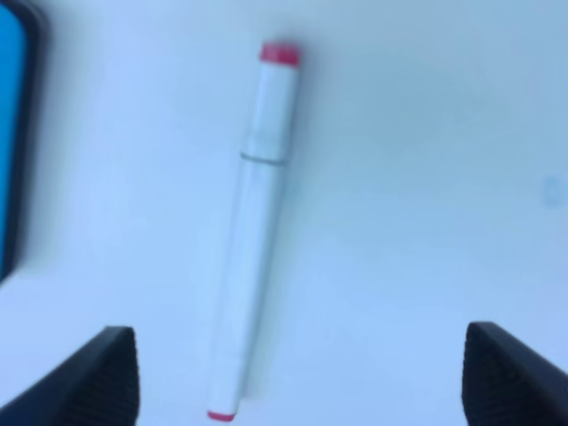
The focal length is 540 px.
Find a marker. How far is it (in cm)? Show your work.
Position in the image: (264, 150)
Edges: (232, 228), (274, 235)
Apparent size = √((274 − 232)² + (235 − 228)²) = 43 px
Actual size ≈ 1.8 cm
Depth = focal length × actual size / apparent size = 540 × 1.8 / 43 = 22.6 cm
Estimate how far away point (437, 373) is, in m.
0.257
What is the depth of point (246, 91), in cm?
20.8
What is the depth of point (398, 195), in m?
0.224
